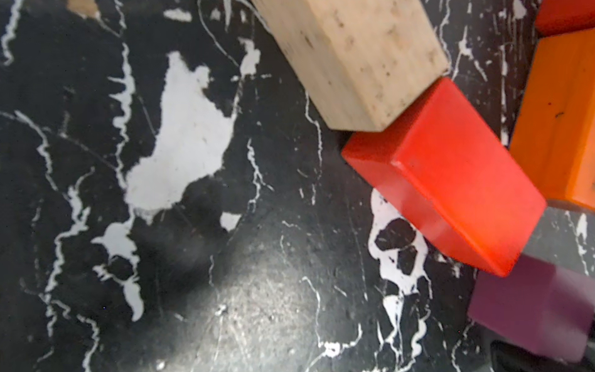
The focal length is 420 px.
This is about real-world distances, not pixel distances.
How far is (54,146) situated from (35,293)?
0.115ft

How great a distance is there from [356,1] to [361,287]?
0.088 m

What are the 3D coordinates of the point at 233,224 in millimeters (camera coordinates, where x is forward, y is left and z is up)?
(125, 19, -10)

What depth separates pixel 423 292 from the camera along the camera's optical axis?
158 millimetres

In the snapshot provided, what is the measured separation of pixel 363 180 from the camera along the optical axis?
0.141m

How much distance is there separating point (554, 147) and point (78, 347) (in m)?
0.159

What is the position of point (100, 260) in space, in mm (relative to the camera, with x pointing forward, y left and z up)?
(112, 52, -18)

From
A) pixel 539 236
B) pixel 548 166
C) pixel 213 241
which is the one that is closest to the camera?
pixel 213 241

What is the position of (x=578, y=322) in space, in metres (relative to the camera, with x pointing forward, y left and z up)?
(0.152, -0.101, -0.046)

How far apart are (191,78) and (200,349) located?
2.90 inches

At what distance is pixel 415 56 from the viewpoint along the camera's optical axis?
0.109m

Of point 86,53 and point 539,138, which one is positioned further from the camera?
point 539,138

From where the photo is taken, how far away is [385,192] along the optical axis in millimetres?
139

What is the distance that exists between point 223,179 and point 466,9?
10.5cm

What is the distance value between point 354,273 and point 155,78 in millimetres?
85

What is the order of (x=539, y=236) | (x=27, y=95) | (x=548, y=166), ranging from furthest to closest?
1. (x=539, y=236)
2. (x=548, y=166)
3. (x=27, y=95)

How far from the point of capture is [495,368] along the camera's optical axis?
16.7 cm

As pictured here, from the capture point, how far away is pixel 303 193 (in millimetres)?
133

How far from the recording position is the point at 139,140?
0.367 ft

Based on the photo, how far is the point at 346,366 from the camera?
0.148 m

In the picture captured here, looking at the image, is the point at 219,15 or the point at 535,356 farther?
the point at 535,356

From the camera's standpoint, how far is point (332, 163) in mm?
136

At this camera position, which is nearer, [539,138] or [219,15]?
[219,15]
